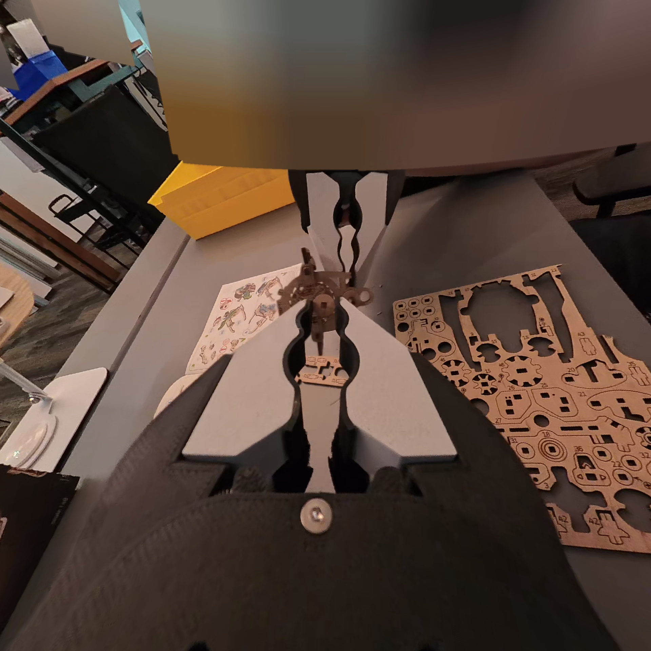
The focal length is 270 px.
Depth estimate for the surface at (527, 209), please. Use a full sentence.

The camera sees the surface at (527, 209) at a depth of 272 mm.

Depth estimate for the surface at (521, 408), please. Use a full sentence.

The camera sees the surface at (521, 408) at a depth of 179 mm.

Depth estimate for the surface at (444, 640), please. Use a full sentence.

The camera sees the surface at (444, 640) at a depth of 37 mm.

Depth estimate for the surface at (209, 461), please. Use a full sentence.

The camera sees the surface at (209, 461) at a depth of 64 mm.

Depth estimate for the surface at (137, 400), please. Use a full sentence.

The camera sees the surface at (137, 400) at a depth of 350 mm.

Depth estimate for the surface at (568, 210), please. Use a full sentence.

The camera sees the surface at (568, 210) at a depth of 1081 mm.

